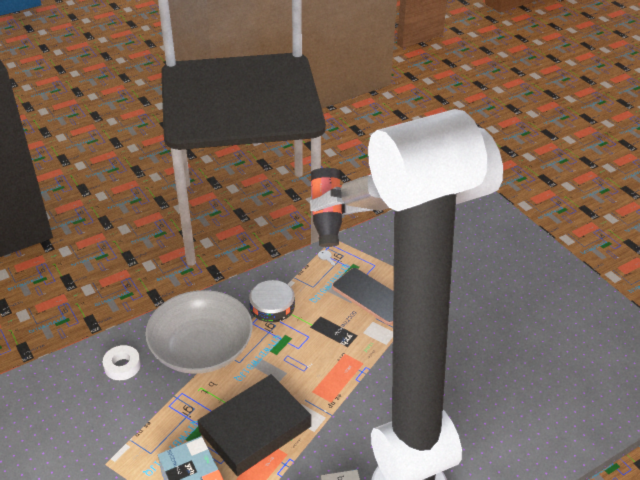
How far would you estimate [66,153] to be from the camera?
2984 mm

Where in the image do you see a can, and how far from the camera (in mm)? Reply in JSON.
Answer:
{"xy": [272, 301], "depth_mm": 1585}

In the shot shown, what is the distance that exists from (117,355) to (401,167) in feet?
2.662

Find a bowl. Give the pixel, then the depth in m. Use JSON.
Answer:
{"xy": [199, 331], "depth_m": 1.570}

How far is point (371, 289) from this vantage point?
5.403ft

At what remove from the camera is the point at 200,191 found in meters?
2.835

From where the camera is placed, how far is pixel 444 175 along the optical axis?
0.911 meters

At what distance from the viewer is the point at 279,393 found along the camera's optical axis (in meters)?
1.430

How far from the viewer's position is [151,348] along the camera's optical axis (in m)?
1.482

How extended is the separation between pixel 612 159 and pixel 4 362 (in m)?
2.080

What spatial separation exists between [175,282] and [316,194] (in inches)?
52.21

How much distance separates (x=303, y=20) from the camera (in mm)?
2907

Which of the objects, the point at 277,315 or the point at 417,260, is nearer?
the point at 417,260

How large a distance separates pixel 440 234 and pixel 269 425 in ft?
1.832

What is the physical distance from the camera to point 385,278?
5.515 feet

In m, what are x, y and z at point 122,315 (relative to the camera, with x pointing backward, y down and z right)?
(-2.424, 0.214, -0.560)

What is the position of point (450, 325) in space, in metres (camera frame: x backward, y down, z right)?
(-1.592, 0.159, 0.243)

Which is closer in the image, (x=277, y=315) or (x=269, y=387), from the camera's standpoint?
(x=269, y=387)

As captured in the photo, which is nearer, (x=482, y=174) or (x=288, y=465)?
(x=482, y=174)
